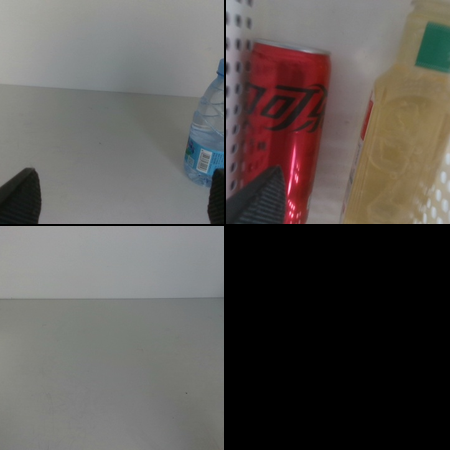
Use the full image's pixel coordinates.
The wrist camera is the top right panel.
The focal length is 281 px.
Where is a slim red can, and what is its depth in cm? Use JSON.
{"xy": [286, 118], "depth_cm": 19.7}
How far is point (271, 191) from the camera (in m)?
0.104
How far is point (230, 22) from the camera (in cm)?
18.9
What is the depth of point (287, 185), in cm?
20.8
